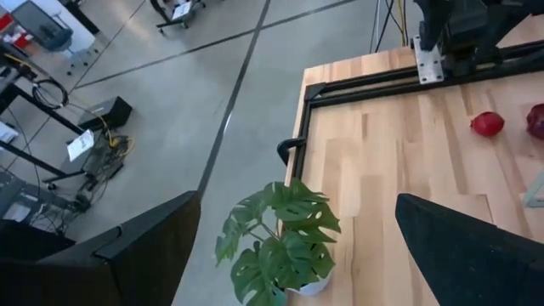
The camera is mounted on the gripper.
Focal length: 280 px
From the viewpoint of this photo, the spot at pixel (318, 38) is 8 feet away.
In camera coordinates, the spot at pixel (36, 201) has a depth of 8 feet.
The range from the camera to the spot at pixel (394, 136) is 2 feet.
